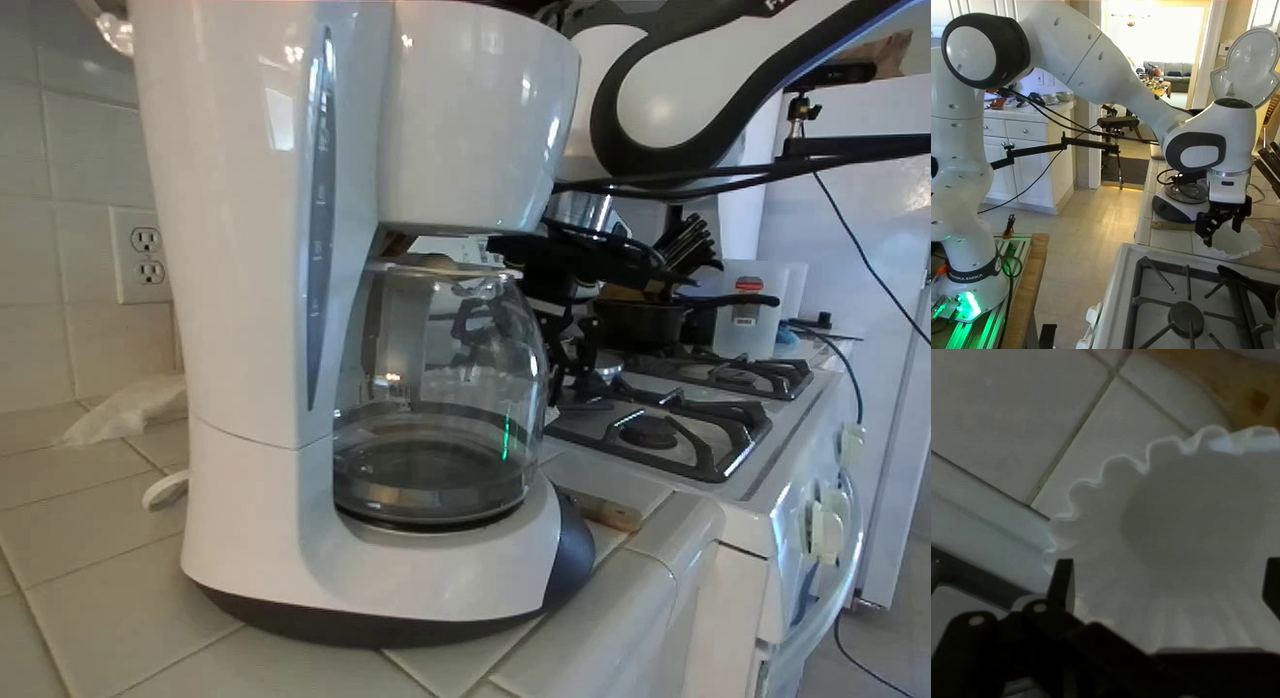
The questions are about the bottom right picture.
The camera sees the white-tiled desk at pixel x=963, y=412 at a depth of 16.8 centimeters.
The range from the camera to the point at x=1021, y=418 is 17.4 centimeters.
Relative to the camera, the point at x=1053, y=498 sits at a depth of 19.3 centimeters.
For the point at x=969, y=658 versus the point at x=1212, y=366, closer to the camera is the point at x=969, y=658.
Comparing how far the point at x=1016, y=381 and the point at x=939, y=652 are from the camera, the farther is the point at x=1016, y=381.
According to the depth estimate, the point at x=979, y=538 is 19.6 centimeters from the camera.
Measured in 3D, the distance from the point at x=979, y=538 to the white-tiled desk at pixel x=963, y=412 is 6.7 centimeters.
